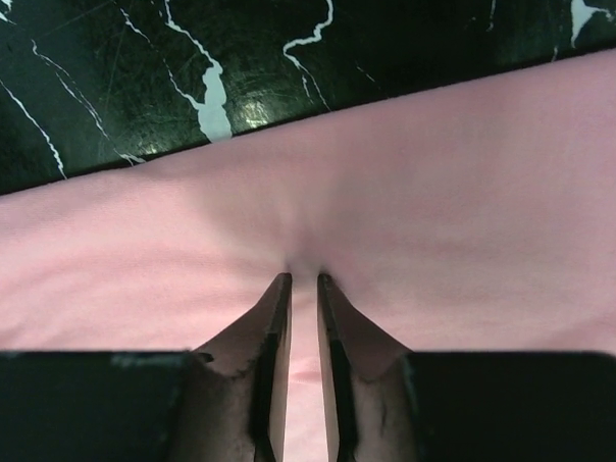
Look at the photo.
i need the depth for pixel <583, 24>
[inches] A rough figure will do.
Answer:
roughly 4 inches
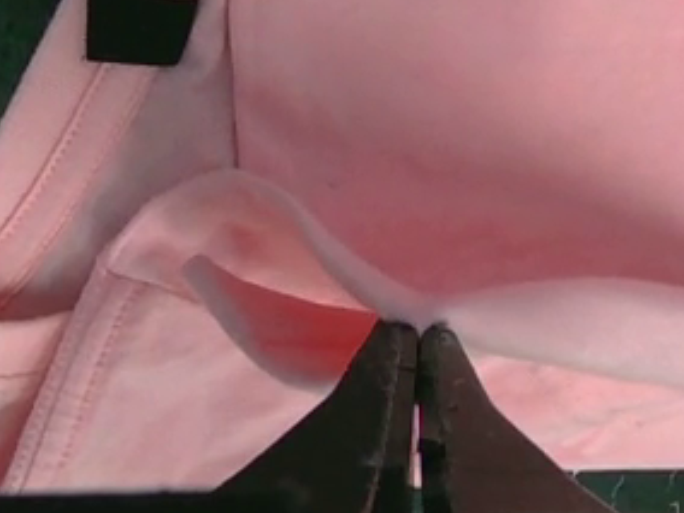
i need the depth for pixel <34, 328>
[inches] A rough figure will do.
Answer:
roughly 8 inches
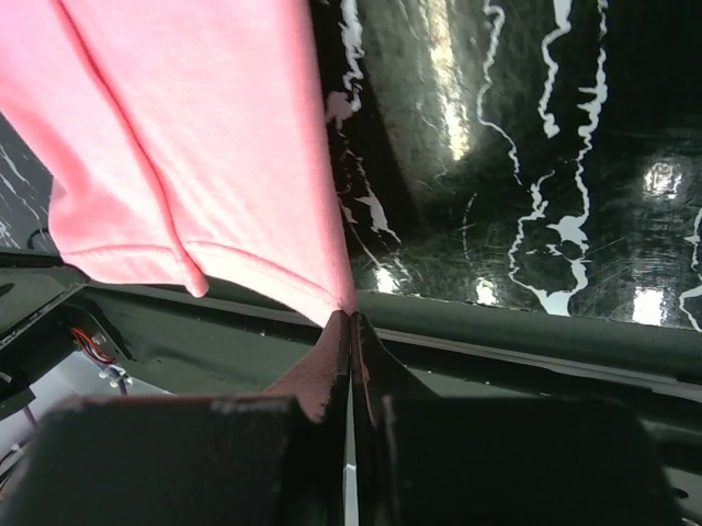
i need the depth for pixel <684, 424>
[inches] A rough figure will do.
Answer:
roughly 6 inches
